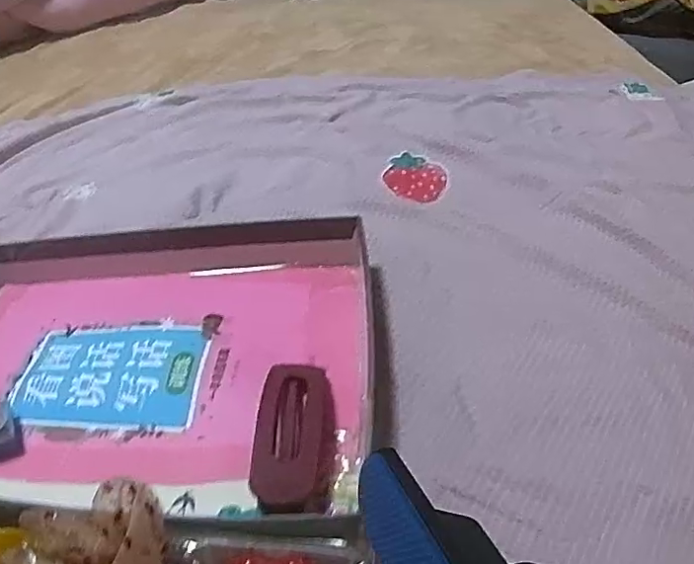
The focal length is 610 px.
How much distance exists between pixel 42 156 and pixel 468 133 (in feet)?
1.50

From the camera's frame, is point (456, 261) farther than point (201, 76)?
No

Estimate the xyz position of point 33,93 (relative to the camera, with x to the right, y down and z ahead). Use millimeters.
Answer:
(-512, -329, 889)

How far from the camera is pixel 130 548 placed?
0.20 m

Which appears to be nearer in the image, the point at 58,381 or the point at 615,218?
the point at 58,381

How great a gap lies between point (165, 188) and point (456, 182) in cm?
25.9

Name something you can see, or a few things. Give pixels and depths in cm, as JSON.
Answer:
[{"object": "dark red hair clip", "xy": [290, 434], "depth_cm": 29.6}]

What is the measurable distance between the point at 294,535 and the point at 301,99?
0.53 metres

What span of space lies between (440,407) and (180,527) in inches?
6.10

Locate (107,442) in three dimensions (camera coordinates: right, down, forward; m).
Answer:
(-0.131, 0.091, 0.311)

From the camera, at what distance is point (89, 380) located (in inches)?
13.58

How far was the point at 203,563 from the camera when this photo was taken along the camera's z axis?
22.1 centimetres

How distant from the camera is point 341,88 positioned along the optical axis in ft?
2.23

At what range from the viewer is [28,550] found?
0.783 feet

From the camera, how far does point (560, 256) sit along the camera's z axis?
0.42m

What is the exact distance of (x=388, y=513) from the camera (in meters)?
0.11

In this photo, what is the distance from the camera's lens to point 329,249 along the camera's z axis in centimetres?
42.3

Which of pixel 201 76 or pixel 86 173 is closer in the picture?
pixel 86 173
